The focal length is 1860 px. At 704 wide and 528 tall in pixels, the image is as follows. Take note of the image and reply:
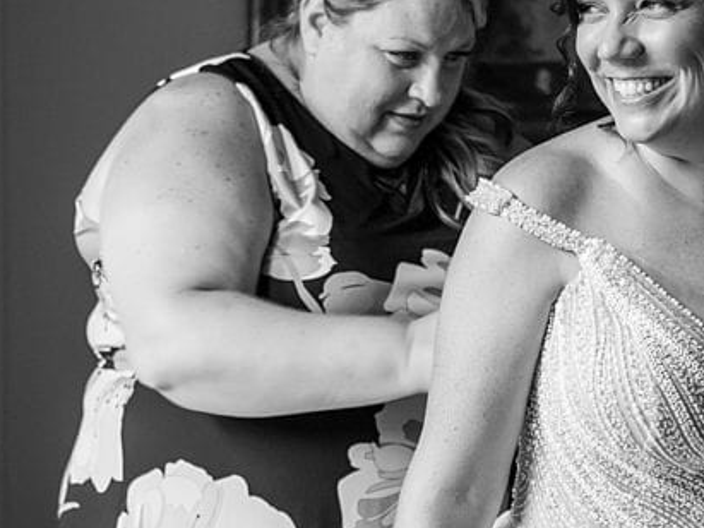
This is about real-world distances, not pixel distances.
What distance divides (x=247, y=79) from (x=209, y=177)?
0.14 metres

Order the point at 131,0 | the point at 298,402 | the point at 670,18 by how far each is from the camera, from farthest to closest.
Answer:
the point at 131,0 > the point at 298,402 > the point at 670,18

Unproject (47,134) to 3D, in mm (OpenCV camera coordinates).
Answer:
(-545, -231, 3295)

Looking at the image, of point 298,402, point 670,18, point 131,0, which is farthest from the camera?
point 131,0

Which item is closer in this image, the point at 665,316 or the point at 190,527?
the point at 665,316

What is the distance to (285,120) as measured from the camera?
1945 millimetres

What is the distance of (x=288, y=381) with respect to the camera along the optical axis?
1.82 metres

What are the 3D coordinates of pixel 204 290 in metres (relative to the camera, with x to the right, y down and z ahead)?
(-0.15, 0.03, 1.85)

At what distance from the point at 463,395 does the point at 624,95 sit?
0.27m

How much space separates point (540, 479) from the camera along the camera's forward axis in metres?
1.63

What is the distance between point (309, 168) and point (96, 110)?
1434 millimetres

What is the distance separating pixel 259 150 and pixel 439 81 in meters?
0.20

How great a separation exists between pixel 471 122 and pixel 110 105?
1.36 m

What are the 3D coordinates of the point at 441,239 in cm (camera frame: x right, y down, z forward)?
(9, -3, 200)

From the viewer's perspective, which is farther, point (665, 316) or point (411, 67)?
point (411, 67)

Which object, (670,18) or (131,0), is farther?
(131,0)

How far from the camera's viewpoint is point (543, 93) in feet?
10.6

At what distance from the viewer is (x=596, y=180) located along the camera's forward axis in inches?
61.9

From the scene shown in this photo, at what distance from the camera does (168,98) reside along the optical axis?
76.4 inches

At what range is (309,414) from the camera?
6.31 feet

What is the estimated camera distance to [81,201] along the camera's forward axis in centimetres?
206

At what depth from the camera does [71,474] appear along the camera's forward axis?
2.08 meters

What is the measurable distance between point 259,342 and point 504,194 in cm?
37
